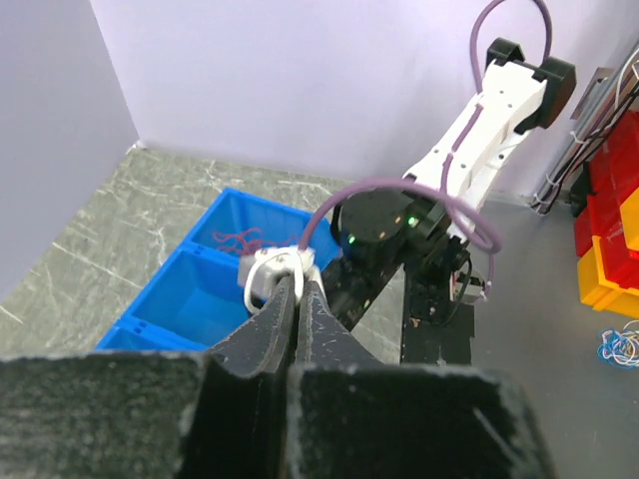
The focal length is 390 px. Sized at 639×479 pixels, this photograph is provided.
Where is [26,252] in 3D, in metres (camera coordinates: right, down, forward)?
(-0.548, 0.020, 0.726)

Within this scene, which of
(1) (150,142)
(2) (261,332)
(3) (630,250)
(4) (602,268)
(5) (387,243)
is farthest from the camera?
(1) (150,142)

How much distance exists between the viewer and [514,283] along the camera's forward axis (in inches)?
29.81

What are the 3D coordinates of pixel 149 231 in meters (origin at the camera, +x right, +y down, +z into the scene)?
(-0.351, -0.023, 0.810)

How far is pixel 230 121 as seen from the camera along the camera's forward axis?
3.023 feet

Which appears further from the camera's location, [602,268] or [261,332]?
[602,268]

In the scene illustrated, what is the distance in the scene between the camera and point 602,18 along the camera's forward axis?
2.118 feet

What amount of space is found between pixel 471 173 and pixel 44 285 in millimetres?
749

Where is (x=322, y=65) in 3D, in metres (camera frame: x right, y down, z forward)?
(0.010, -0.355, 0.782)

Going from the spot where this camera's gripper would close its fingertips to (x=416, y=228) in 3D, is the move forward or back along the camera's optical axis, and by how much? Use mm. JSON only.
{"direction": "forward", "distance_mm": 251}

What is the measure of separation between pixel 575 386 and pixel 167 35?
3.267ft

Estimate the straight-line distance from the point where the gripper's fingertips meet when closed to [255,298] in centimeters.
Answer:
17.3

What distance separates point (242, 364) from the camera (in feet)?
0.234

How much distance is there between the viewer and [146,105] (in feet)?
3.048

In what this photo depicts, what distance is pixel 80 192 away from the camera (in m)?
0.834

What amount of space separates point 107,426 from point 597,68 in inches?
35.71

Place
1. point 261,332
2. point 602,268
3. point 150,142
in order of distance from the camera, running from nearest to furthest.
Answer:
1. point 261,332
2. point 602,268
3. point 150,142

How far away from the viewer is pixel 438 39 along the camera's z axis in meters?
0.707

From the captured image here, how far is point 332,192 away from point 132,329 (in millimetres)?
528

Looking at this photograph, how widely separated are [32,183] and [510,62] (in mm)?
800

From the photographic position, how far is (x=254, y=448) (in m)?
0.061

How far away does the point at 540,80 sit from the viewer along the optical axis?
42.1cm

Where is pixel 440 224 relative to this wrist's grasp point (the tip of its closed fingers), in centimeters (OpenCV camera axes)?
(13.5, -3.7, 26.3)

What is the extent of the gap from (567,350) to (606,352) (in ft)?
0.191

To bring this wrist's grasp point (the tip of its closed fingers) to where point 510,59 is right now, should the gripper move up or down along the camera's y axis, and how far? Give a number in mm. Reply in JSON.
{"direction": "up", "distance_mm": 228}

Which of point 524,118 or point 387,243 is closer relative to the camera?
point 387,243

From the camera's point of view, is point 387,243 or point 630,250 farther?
point 630,250
